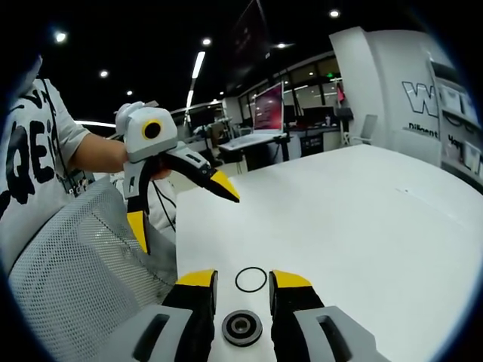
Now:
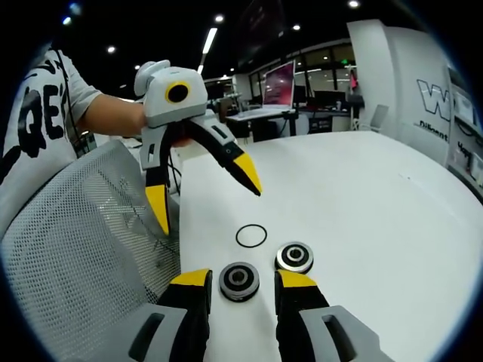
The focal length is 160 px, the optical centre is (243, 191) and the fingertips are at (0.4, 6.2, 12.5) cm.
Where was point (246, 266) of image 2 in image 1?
[248, 314]
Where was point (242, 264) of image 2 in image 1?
[244, 312]
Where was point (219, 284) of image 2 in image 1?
[223, 331]
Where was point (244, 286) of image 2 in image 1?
[247, 334]
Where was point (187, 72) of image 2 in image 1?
[159, 111]
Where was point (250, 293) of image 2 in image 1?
[253, 340]
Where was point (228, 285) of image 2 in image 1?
[231, 333]
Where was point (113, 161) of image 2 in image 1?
[106, 203]
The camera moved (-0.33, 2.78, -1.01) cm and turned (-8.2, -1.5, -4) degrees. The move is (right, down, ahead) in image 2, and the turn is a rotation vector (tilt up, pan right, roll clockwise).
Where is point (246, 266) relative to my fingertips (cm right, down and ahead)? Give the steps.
In image 1: (248, 314)
Lens distortion: too large to triangulate
Depth by eye ≈ 15.7 cm
Right of the camera ≈ 0.3 cm
Down from the camera ≈ 8.0 cm
From the fingertips = (right, down, depth) − fingertips = (0.3, 8.0, 15.7) − (0.4, 6.2, 12.5) = (-0.1, 1.8, 3.2) cm
Between the fingers? no
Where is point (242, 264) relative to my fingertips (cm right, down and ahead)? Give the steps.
In image 1: (244, 312)
Lens distortion: too large to triangulate
Depth by eye ≈ 16.1 cm
Right of the camera ≈ -0.1 cm
Down from the camera ≈ 7.9 cm
From the fingertips = (right, down, depth) − fingertips = (-0.1, 7.9, 16.1) − (0.4, 6.2, 12.5) = (-0.5, 1.7, 3.6) cm
Between the fingers? no
